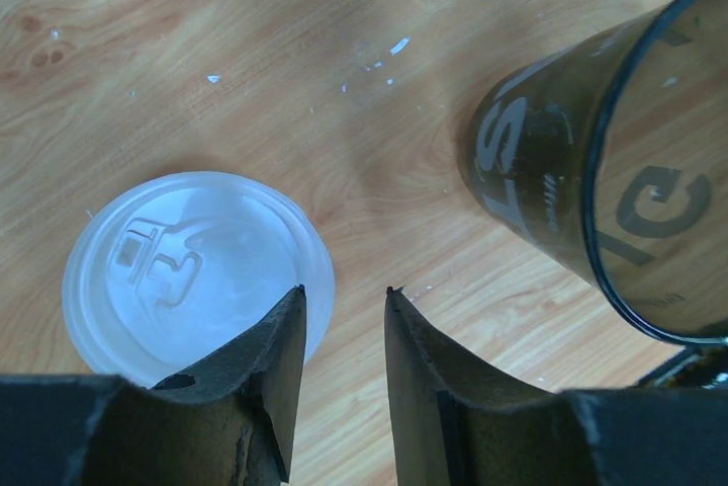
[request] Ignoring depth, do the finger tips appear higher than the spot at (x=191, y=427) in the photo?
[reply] Yes.
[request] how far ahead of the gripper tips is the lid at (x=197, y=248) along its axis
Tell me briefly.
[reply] Approx. 0.024 m.
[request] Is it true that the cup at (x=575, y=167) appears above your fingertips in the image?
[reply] Yes.
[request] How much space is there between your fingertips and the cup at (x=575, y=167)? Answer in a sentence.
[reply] That's about 0.082 m.
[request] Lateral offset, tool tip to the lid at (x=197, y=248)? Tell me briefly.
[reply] Close to 0.057 m left.
